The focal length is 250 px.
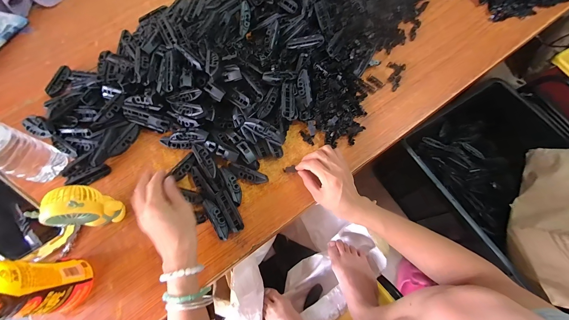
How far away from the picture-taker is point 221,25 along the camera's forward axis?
1.698 feet

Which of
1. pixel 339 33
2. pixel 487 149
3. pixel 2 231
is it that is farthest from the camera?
pixel 487 149

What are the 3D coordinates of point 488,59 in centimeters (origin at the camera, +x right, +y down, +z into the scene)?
(39.5, -19.6, 49.2)

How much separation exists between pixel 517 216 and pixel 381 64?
0.60 m

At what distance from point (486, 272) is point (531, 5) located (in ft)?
1.83

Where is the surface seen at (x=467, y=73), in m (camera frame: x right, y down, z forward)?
(0.354, -0.167, 0.489)

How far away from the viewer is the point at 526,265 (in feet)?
2.18

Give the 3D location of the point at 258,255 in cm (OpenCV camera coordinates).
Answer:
(-6.9, 24.8, 65.9)

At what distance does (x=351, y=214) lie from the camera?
38.8 centimetres

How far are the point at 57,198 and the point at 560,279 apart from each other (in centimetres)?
102.0

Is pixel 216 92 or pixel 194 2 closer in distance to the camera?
pixel 216 92

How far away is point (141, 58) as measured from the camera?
434 millimetres

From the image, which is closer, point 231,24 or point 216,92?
point 216,92

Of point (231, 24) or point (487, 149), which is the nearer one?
point (231, 24)

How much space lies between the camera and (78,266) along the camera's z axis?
1.222ft

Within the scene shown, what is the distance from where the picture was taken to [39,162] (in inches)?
16.98

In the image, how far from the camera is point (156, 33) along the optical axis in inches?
17.86

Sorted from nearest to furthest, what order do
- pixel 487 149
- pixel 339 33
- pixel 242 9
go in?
pixel 339 33 → pixel 242 9 → pixel 487 149

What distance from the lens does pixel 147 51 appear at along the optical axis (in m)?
0.44

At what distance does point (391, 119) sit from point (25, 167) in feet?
2.06

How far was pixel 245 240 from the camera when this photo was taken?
401 millimetres

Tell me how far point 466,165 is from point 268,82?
0.72m

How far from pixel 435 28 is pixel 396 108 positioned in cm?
21.5
